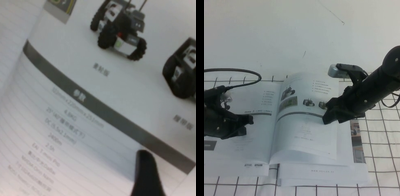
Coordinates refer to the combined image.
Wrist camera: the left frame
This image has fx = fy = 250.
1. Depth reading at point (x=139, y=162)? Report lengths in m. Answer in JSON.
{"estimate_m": 0.103}
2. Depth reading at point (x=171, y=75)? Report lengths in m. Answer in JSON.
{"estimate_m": 0.134}
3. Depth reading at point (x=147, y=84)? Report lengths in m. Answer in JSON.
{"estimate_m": 0.135}
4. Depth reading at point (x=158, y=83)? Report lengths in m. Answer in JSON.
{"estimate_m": 0.134}
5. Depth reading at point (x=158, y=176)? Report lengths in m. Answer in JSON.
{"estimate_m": 0.093}
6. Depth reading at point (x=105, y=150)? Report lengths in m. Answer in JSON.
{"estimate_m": 0.141}
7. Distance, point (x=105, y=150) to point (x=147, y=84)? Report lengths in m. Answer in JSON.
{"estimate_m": 0.044}
